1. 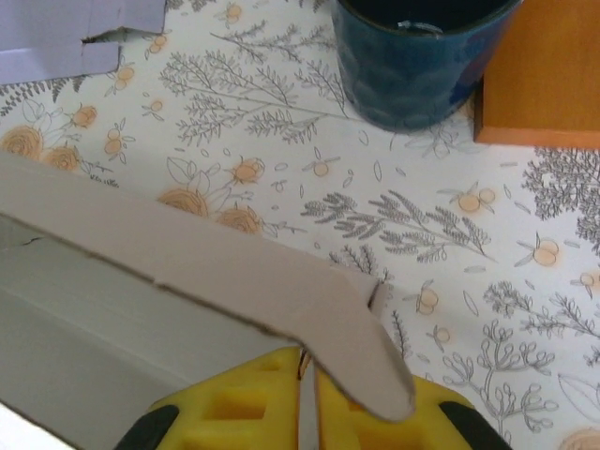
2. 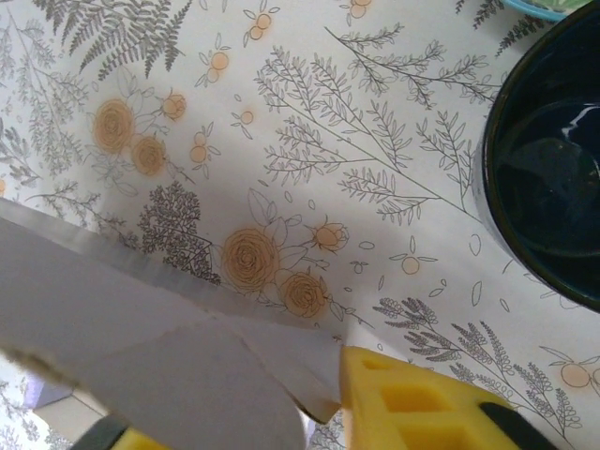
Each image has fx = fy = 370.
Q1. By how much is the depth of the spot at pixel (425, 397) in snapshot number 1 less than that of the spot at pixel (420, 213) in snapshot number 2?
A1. 12.9 centimeters

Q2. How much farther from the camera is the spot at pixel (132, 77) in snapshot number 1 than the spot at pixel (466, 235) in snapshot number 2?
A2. 8.9 centimeters

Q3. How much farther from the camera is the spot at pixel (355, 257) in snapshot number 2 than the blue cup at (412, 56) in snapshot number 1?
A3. 5.0 centimeters

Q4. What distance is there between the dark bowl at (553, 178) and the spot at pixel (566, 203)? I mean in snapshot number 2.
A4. 1.3 centimeters

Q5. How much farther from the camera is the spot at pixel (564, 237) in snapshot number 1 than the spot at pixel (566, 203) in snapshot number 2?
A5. 3.0 centimeters

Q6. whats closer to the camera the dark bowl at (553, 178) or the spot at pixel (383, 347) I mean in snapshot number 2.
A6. The dark bowl at (553, 178)

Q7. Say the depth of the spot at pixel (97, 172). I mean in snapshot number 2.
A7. 27.6 centimeters

